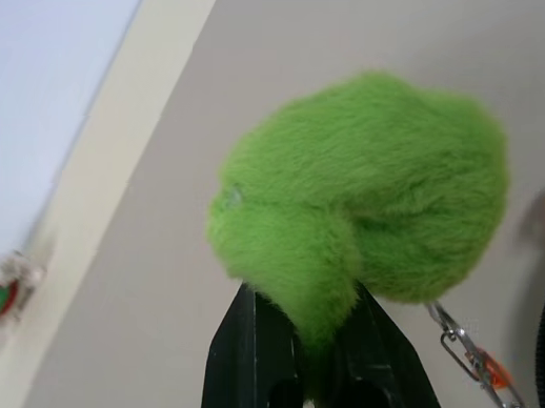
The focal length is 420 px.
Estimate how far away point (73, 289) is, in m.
0.374
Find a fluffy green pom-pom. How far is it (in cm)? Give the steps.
Location: (365, 192)
Edge pixels: (219, 258), (505, 144)
Apparent span = √((505 − 219)² + (258 − 144)²) = 308 px
Actual span ≈ 5.4 cm
Distance from the camera = focal length × actual span ÷ apparent span = 420 × 5.4 ÷ 308 = 7.4 cm
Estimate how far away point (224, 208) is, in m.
0.074
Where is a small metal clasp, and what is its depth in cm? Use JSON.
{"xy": [481, 374], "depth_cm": 12.8}
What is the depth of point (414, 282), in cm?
7.7
